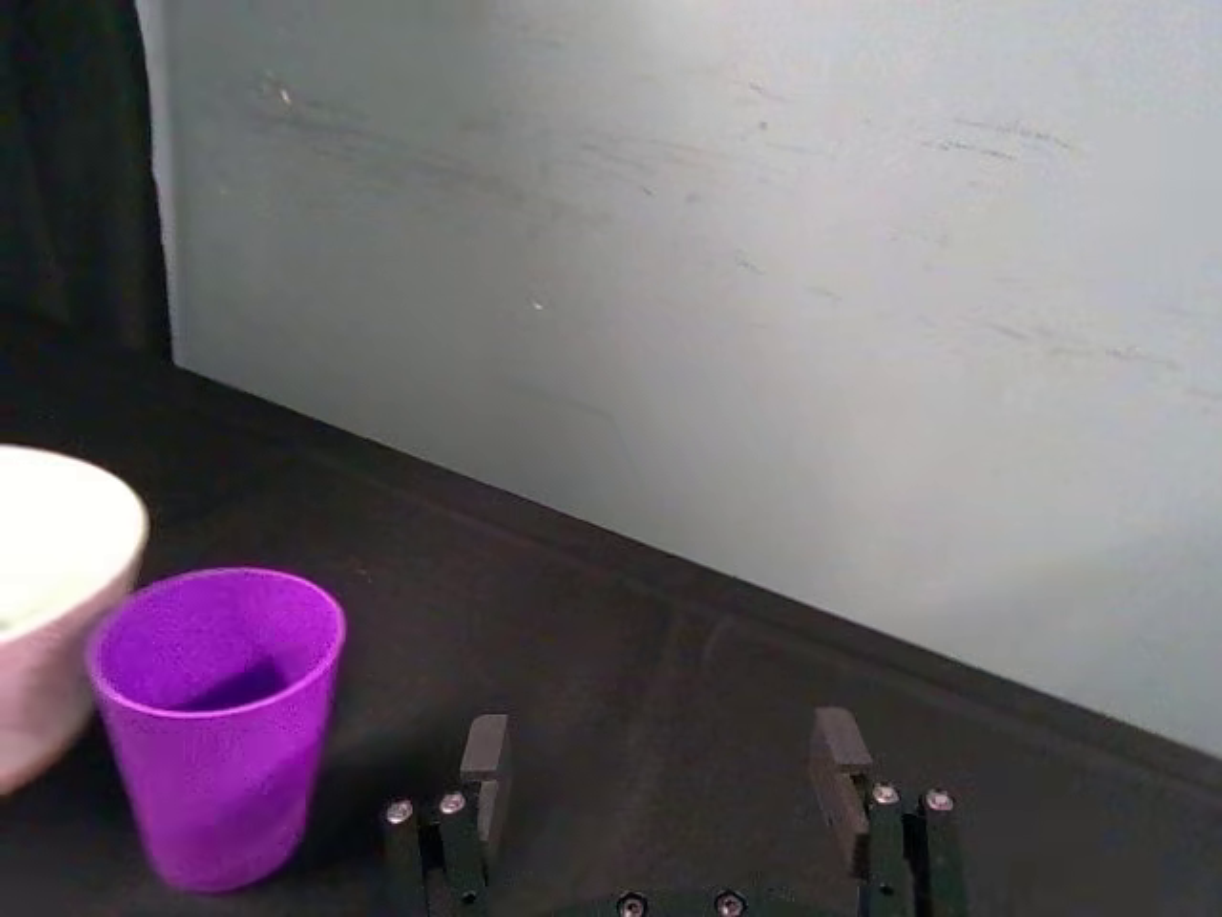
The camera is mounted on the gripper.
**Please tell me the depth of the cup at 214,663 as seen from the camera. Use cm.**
24.3 centimetres

